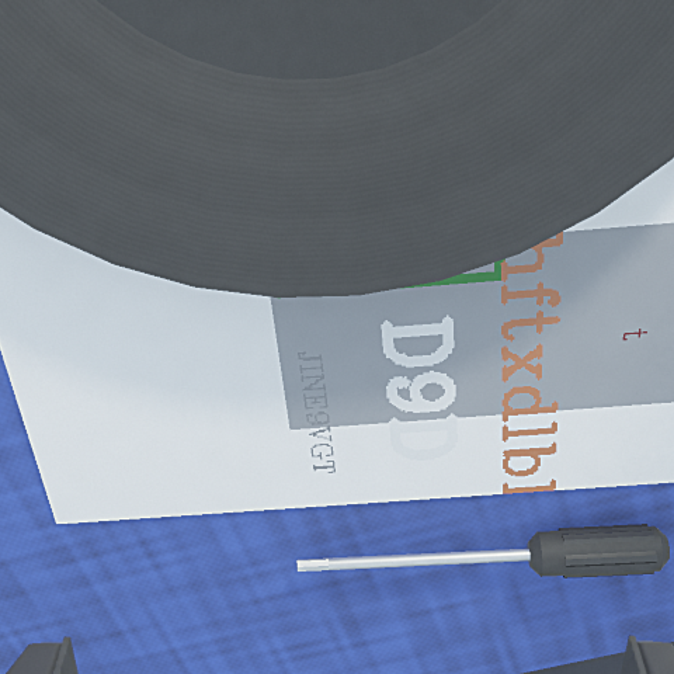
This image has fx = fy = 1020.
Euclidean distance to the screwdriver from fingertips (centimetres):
20
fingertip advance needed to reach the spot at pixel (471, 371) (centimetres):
16
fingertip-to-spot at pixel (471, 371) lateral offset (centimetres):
right 4
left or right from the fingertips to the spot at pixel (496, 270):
right
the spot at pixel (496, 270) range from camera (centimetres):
27
